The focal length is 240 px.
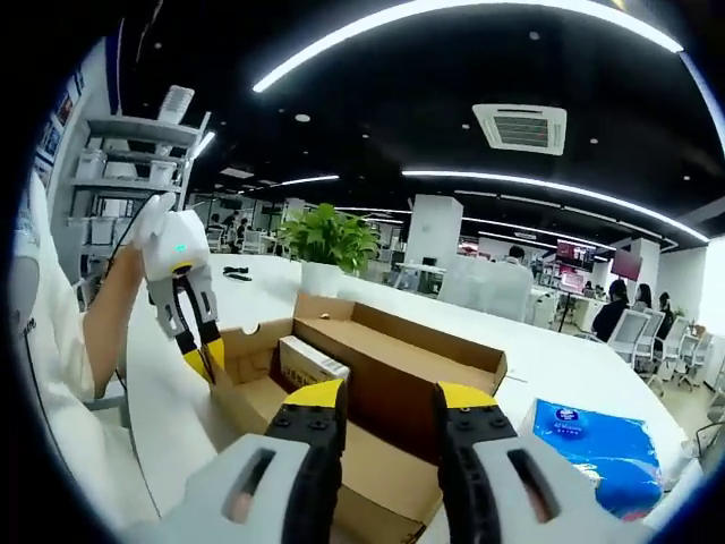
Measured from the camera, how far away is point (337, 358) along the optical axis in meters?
0.30

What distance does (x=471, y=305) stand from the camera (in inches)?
44.07

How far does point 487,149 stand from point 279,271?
10.073 feet

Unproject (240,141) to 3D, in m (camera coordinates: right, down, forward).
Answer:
(-2.596, -2.499, 3.320)

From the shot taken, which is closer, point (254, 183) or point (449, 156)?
point (449, 156)

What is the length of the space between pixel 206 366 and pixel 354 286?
3.243ft

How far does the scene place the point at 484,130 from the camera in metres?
2.16

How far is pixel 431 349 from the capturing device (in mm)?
386

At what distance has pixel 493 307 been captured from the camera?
3.478 ft

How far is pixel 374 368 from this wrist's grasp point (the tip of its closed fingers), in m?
0.15

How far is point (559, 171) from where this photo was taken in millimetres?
2509

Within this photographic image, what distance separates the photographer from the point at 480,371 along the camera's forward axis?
32.7 cm

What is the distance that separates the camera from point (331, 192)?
497.5 centimetres

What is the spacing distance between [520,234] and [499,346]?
4780 millimetres

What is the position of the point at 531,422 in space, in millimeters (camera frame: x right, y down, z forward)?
(105, 102, 119)

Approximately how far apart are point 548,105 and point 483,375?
2.42 m

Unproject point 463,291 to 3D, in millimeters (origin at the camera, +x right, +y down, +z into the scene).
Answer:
(421, 79, 1166)

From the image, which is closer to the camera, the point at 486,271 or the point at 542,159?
the point at 486,271

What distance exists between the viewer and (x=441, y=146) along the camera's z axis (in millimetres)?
3024

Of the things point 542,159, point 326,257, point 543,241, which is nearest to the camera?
point 326,257

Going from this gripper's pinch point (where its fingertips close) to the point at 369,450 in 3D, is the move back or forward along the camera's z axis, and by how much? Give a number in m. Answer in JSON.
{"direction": "forward", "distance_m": 0.087}

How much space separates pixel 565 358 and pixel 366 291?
0.86 metres

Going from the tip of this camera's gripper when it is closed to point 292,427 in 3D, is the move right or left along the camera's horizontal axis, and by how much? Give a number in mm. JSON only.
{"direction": "left", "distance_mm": 42}

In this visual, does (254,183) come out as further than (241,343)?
Yes

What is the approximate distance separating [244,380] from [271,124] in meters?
3.91

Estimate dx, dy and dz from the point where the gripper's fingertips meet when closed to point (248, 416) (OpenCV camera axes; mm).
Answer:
(-130, 70, 34)

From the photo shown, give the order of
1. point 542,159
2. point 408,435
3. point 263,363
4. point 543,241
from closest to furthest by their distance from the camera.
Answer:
1. point 408,435
2. point 263,363
3. point 542,159
4. point 543,241
